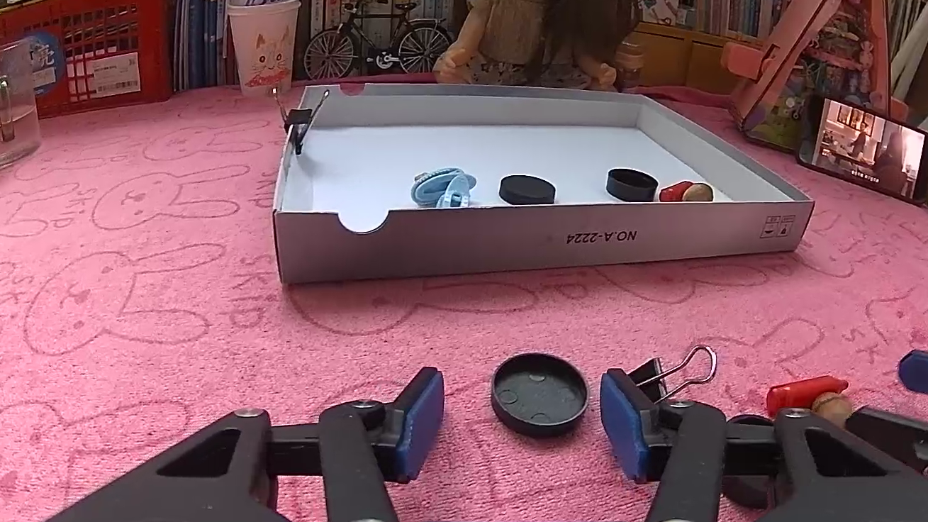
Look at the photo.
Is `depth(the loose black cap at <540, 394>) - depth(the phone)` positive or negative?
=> negative
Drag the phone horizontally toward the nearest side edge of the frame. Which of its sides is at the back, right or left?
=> left
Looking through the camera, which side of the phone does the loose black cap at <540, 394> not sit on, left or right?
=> right
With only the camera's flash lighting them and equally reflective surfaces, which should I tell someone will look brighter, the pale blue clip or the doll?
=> the pale blue clip
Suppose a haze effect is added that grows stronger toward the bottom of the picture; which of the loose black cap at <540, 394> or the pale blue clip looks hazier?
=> the loose black cap
